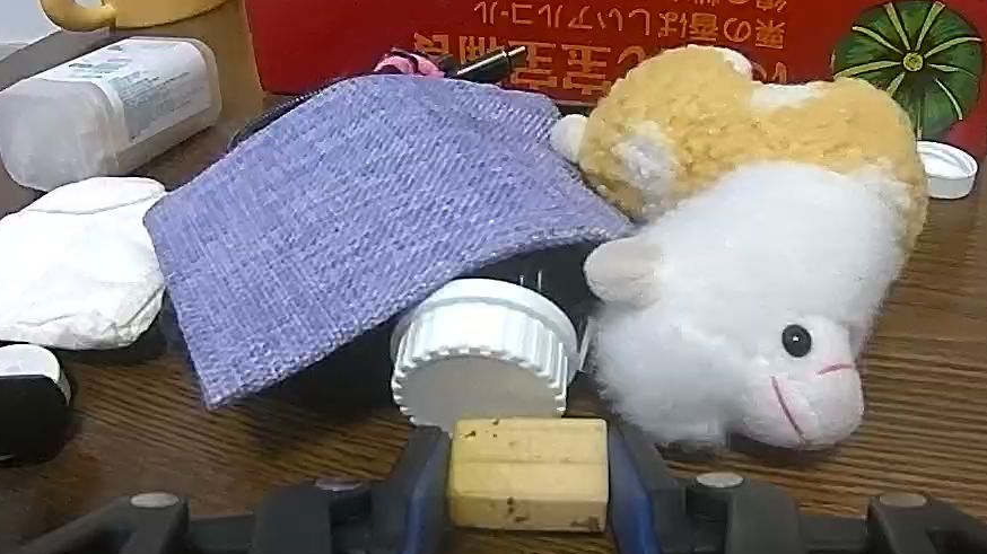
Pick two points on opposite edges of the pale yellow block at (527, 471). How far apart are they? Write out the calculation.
Real size ≈ 2.3 cm
Edge pixels: (526, 531), (529, 417)
Size in pixels = √((529 - 526)² + (531 - 417)²) = 114 px
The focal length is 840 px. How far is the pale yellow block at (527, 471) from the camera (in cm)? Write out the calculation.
Depth = focal length × real size / size in pixels = 840 × 2.3 / 114 = 16.9 cm
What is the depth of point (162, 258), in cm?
20.1
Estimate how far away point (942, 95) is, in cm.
28.5
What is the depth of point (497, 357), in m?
0.167
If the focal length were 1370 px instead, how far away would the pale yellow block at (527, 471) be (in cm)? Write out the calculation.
Depth = focal length × real size / size in pixels = 1370 × 2.3 / 114 = 27.6 cm
